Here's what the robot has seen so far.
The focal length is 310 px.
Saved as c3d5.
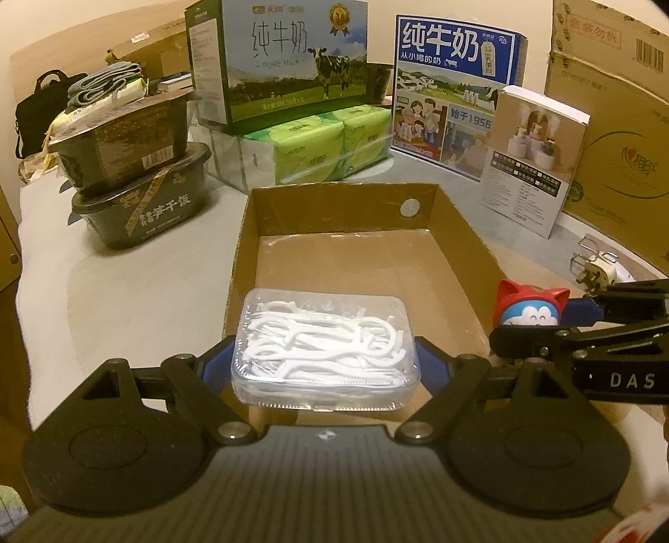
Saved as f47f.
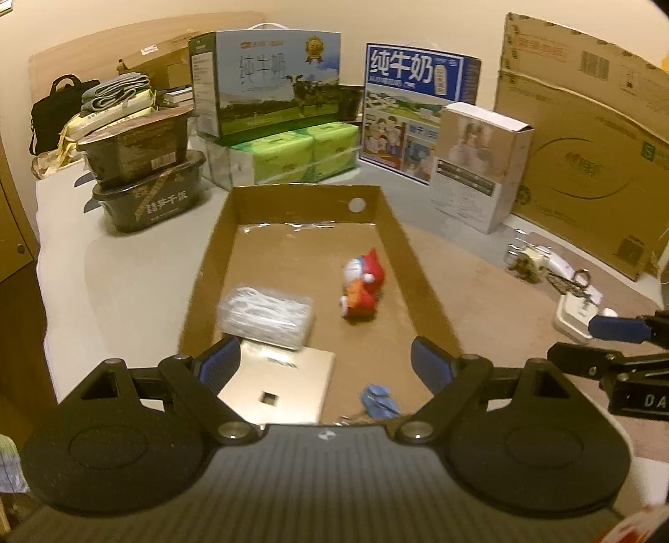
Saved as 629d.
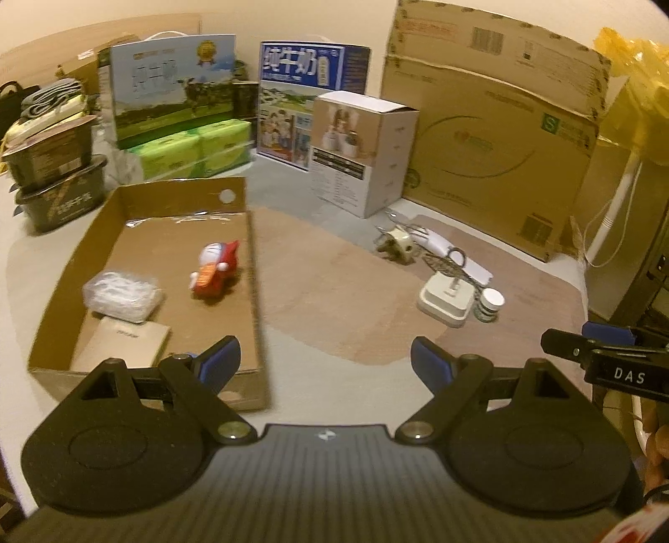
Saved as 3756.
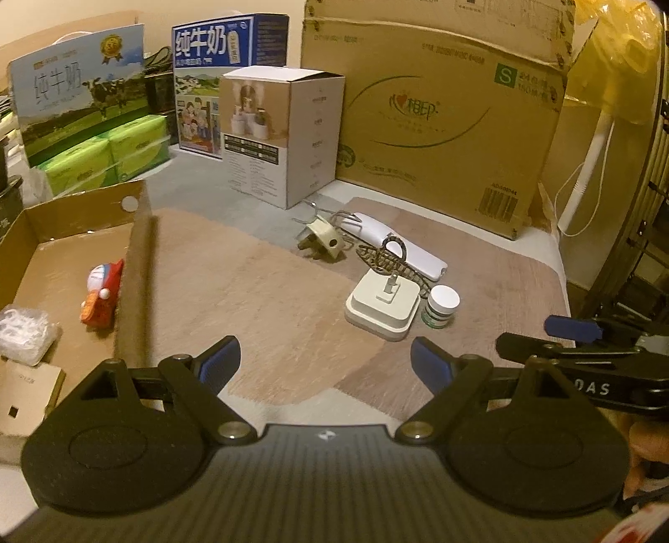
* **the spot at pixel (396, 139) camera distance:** 43 centimetres
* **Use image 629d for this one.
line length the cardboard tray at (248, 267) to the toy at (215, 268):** 7 centimetres
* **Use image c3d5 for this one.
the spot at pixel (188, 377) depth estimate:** 8 centimetres
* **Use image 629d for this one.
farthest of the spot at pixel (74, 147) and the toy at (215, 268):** the spot at pixel (74, 147)
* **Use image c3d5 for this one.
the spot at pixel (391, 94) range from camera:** 56 centimetres
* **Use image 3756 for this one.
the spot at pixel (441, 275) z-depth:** 35 centimetres
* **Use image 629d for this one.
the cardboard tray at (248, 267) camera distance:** 38 centimetres
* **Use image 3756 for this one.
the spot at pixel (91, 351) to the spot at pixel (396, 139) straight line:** 47 centimetres
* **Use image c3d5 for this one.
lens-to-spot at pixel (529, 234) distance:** 38 centimetres
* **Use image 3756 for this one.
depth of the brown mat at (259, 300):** 30 centimetres
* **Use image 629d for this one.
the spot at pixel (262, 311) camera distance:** 34 centimetres
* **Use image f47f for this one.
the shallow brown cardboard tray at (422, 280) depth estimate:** 29 centimetres
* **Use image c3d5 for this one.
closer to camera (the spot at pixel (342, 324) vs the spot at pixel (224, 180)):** the spot at pixel (342, 324)
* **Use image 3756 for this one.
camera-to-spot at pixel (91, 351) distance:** 22 centimetres
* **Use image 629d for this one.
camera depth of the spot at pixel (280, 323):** 33 centimetres
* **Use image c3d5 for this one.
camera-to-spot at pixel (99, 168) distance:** 28 centimetres
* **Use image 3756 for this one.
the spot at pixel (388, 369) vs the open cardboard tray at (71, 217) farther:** the open cardboard tray at (71, 217)
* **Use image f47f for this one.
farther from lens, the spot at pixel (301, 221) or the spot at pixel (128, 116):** the spot at pixel (128, 116)
